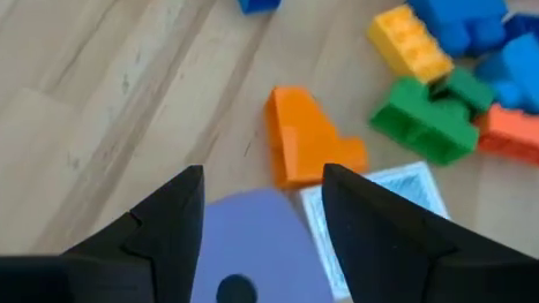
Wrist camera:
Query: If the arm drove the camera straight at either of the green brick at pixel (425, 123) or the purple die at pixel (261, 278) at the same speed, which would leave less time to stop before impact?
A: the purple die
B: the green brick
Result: A
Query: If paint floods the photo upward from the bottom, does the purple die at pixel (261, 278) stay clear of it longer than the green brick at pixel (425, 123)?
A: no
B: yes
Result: A
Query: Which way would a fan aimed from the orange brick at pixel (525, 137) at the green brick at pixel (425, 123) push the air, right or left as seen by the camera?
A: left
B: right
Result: A
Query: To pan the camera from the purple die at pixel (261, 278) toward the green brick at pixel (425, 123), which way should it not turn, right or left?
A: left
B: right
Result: A
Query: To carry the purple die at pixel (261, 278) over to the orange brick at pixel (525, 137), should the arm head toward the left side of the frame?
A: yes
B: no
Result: B
